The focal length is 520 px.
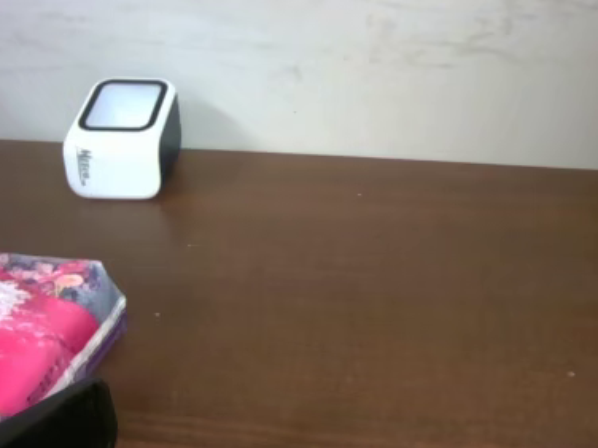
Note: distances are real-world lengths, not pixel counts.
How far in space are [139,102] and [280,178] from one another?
163 mm

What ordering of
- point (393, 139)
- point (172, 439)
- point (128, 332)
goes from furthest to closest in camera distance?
point (393, 139), point (128, 332), point (172, 439)

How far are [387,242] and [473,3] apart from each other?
0.273 meters

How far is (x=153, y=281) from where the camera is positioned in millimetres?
416

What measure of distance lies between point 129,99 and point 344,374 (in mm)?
379

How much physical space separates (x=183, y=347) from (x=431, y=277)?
196mm

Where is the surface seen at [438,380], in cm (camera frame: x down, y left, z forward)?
(9.9, -8.8, 31.7)

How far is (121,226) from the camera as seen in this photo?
0.494 metres

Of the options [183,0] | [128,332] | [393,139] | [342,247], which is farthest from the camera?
[393,139]

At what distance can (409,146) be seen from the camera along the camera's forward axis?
61.0cm

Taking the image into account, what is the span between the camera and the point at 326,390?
1.036 feet

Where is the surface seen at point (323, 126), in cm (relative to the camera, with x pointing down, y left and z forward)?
(-11.6, -3.1, 61.3)

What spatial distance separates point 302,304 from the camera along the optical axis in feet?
1.267

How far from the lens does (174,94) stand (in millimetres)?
564

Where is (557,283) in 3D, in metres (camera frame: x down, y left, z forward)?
(0.049, -0.210, 0.398)

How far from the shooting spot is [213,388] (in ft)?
1.051

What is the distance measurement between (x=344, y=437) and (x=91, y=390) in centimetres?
22.1

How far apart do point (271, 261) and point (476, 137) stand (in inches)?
12.19

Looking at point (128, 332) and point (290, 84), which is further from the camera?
point (290, 84)

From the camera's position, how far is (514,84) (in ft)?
1.815

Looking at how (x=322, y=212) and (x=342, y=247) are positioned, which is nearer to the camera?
(x=342, y=247)

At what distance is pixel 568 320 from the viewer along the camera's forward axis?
36.1cm
